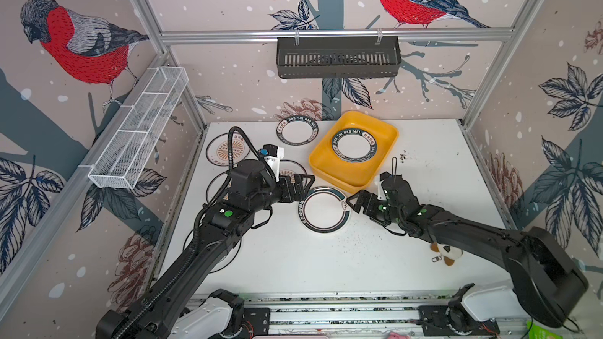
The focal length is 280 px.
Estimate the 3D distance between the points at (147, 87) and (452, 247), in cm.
92.8
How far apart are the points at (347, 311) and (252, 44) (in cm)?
92.1
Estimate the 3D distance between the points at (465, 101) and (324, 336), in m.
1.03
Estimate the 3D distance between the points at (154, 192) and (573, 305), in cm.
109.0
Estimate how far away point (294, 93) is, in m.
1.16
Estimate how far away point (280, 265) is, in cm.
84.2
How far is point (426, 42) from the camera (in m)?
1.00
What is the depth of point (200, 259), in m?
0.48
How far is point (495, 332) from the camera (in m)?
0.72
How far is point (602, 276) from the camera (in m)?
0.66
